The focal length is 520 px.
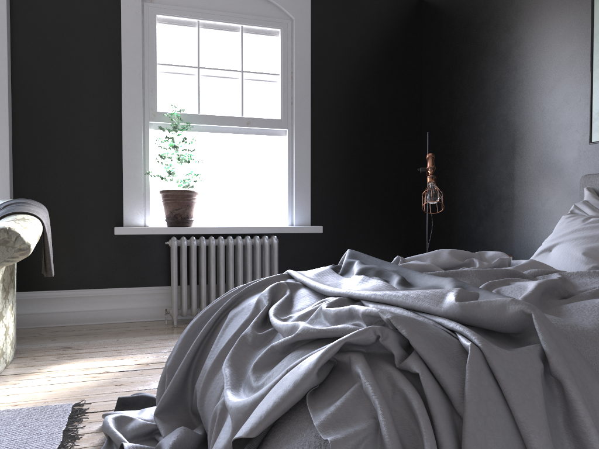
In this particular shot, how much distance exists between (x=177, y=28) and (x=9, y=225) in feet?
8.83

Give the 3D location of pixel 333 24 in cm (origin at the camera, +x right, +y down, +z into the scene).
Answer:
(37, -225, 554)

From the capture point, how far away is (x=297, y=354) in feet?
5.11

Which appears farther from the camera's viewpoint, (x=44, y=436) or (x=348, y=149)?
(x=348, y=149)

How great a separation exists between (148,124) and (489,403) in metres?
4.37

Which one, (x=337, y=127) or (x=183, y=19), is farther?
(x=337, y=127)

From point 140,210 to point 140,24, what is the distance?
1720 millimetres

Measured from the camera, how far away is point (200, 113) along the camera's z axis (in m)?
5.05

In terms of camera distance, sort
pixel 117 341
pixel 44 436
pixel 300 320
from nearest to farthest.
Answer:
pixel 300 320, pixel 44 436, pixel 117 341

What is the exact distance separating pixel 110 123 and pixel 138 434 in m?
3.41

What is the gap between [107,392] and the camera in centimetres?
295

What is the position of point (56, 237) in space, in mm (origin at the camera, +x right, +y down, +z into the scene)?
(-2231, 26, 4761)

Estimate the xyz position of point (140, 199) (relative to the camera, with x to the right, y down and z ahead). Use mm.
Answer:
(-1485, -329, 4849)

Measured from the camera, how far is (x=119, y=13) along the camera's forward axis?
487 centimetres

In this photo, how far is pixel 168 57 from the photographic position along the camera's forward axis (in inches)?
195

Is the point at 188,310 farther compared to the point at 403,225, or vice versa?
the point at 403,225

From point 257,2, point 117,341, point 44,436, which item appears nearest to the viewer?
point 44,436

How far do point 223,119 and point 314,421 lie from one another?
4.23 m

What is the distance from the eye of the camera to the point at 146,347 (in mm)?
3976

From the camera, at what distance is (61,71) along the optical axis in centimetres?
473

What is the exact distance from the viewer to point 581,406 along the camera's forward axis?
120 cm

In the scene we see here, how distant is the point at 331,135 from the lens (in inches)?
219

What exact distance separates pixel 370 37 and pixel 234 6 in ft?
5.03
